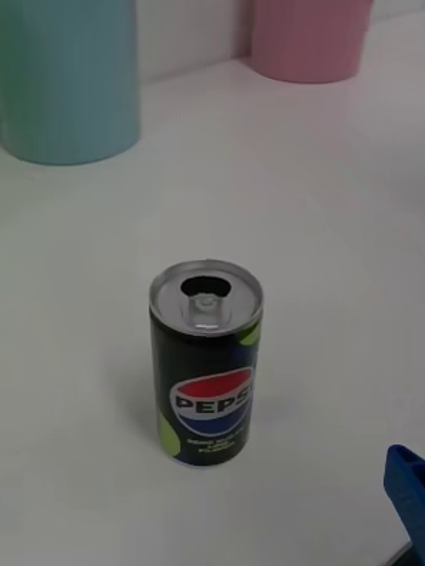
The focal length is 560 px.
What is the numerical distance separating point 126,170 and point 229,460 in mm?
351

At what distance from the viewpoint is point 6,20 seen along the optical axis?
48.8 cm

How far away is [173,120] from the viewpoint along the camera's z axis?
0.664m

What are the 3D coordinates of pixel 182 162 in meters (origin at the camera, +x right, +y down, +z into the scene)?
(-0.031, -0.124, 0.583)

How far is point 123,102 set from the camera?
573 millimetres

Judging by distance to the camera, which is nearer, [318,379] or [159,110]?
[318,379]

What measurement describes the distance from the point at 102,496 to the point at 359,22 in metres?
0.673

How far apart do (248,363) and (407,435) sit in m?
0.121

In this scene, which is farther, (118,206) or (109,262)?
(118,206)

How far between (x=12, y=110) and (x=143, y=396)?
1.175 feet

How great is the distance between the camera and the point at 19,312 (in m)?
0.398

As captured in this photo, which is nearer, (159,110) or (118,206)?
(118,206)

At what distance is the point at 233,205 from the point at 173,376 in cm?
28.3

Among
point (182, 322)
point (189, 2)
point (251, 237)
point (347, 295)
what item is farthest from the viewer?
point (189, 2)

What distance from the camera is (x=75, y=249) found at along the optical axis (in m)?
0.460

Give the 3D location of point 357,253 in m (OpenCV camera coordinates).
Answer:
(0.115, -0.023, 0.459)

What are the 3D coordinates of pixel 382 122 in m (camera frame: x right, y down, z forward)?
(0.194, -0.184, 0.663)

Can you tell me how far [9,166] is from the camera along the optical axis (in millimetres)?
576

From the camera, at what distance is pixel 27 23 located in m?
0.487

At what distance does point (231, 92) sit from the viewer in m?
0.736

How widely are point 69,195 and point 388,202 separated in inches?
11.61

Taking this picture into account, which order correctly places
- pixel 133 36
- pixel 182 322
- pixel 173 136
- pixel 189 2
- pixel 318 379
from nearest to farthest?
1. pixel 182 322
2. pixel 318 379
3. pixel 133 36
4. pixel 173 136
5. pixel 189 2

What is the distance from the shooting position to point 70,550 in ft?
0.864
